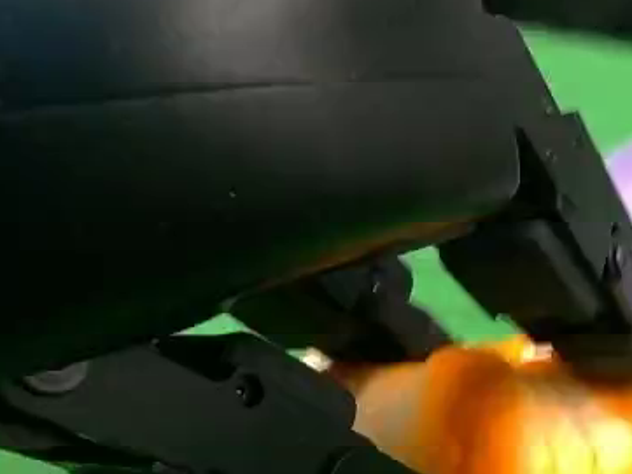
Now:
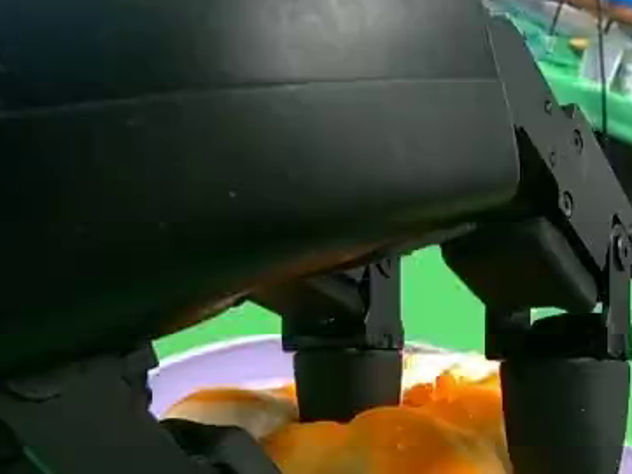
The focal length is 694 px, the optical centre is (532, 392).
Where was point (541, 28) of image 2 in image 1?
out of view
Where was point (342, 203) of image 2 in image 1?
on the gripper
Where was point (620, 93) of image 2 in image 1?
out of view
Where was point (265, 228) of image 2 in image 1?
on the gripper
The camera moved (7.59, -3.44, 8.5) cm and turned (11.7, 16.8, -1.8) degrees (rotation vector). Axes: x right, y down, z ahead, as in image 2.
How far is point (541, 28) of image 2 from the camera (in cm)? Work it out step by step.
Match in image 1: out of view, so can't triangulate
Depth by eye ≈ 116.4 cm
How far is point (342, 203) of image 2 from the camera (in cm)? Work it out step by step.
Match in image 1: it moves with the camera, so can't triangulate
Depth by eye ≈ 6.8 cm
